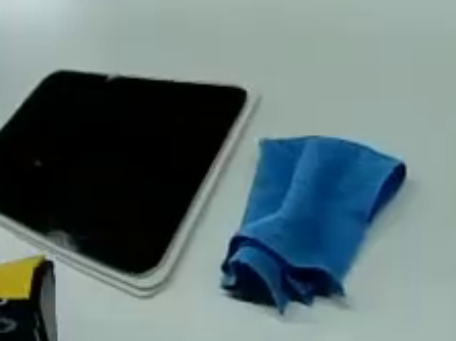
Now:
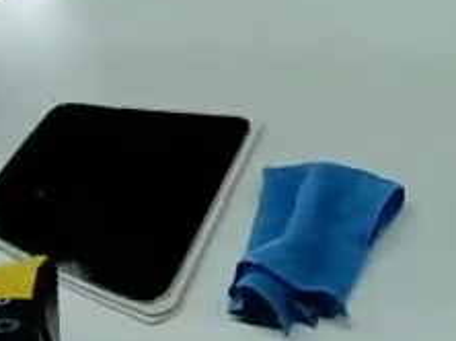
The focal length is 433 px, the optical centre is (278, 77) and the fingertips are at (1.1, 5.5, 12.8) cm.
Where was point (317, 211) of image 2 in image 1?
[314, 186]
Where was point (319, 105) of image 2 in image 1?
[319, 77]
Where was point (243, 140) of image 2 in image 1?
[240, 111]
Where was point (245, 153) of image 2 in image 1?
[242, 123]
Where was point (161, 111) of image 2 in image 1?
[158, 80]
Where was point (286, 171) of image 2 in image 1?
[284, 144]
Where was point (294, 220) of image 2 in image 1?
[291, 195]
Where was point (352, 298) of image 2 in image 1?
[349, 276]
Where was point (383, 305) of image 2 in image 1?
[382, 283]
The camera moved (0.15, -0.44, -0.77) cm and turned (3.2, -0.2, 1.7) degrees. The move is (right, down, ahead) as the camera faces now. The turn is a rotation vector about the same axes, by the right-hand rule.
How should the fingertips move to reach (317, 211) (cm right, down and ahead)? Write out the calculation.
In image 1: (314, 186)
Lens distortion: small
Corrected for the turn = (314, 186) rotated by (-3.2, 0.2, -1.7) degrees = (320, 211)
Parallax in x = 320 - 317 = 3 px, too small to triangulate
Depth: about 23.1 cm
Right of the camera: about 2.2 cm
Down from the camera: about 7.4 cm
Offset = (right, down, depth) - fingertips = (2.2, 7.4, 23.1) - (1.1, 5.5, 12.8) = (1.1, 1.9, 10.3) cm
Between the fingers? no
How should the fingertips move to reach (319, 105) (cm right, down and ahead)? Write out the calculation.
In image 1: (319, 77)
Lens distortion: small
Corrected for the turn = (319, 77) rotated by (-3.2, 0.2, -1.7) degrees = (321, 100)
Parallax in y = 100 - 105 = -5 px, too small to triangulate
Depth: about 33.5 cm
Right of the camera = (x - centre x) * depth / focal length = (319 - 278) * 33.5 / 433 = 3.2 cm
Down from the camera = (y - centre y) * depth / focal length = (105 - 77) * 33.5 / 433 = 2.2 cm
Offset = (right, down, depth) - fingertips = (3.2, 2.2, 33.5) - (1.1, 5.5, 12.8) = (2.1, -3.3, 20.7) cm
Between the fingers? no
